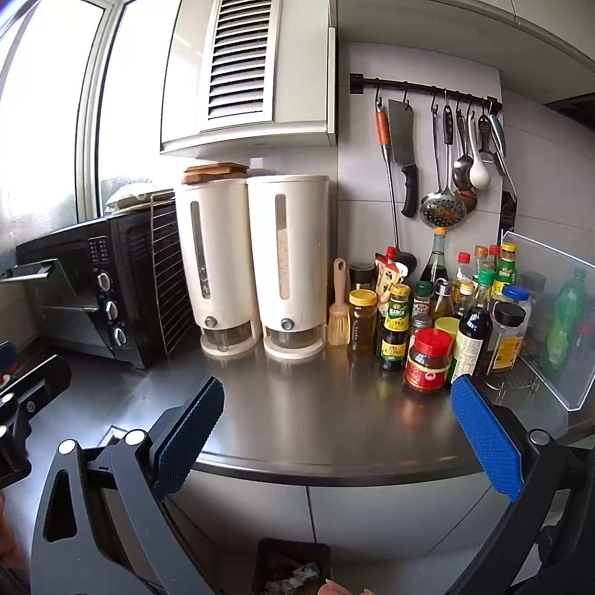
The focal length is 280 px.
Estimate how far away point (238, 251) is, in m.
0.56
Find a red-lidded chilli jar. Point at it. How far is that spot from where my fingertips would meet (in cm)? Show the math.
Where the fingertips would meet: at (337, 378), depth ≈ 12.9 cm
Red-lidded chilli jar: at (428, 360), depth ≈ 47.5 cm
Forward = object depth - fingertip depth = 47.5 - 12.9 = 34.6 cm
Right of the fingertips ≈ 16.5 cm
Down from the fingertips ≈ 7.0 cm
Distance = √(forward² + right² + down²) = √(34.6² + 16.5² + 7.0²) = 39.0 cm
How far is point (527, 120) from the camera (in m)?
0.63
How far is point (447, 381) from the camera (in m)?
0.52
